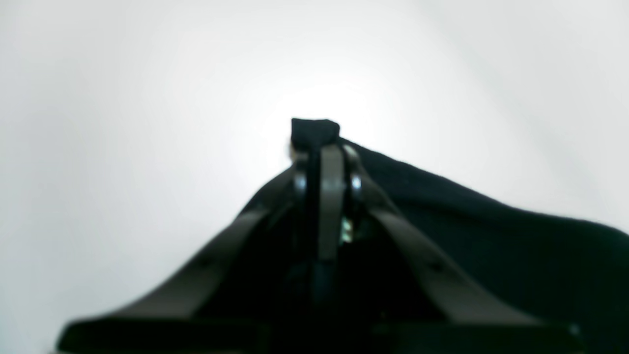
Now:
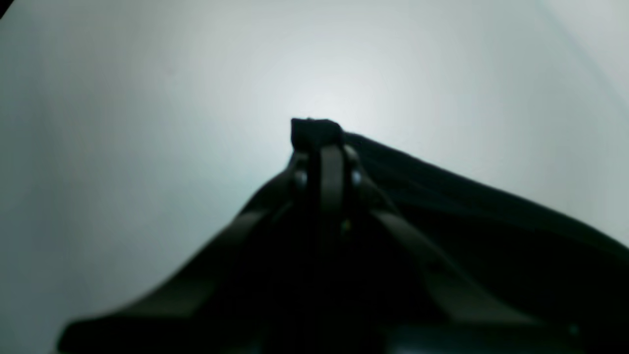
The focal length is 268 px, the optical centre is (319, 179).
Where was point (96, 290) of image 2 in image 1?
out of view
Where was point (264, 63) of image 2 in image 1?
out of view
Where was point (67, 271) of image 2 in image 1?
out of view
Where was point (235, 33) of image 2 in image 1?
out of view
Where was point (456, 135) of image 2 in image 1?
out of view
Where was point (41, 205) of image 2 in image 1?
out of view
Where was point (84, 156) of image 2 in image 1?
out of view
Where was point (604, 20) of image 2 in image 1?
out of view
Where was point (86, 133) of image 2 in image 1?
out of view
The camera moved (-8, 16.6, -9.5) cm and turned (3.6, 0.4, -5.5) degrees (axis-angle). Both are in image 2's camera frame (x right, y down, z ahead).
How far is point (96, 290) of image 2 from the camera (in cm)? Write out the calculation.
In image 1: out of view, so can't triangulate
Depth by eye ≈ 14.1 cm
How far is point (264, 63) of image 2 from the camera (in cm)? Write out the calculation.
In image 1: out of view, so can't triangulate
Depth by eye ≈ 18.3 cm
